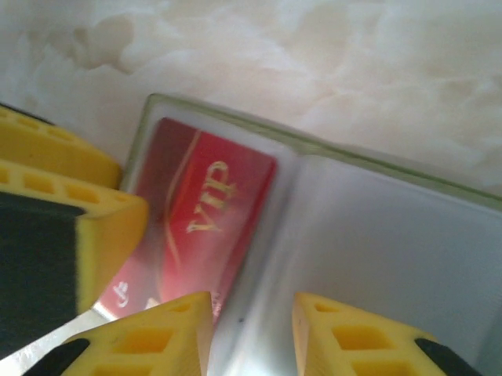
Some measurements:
- Where is the red credit card relative to my fingertips, in my own frame?
- left by 0.7 inches, up by 1.0 inches, forward by 1.4 inches
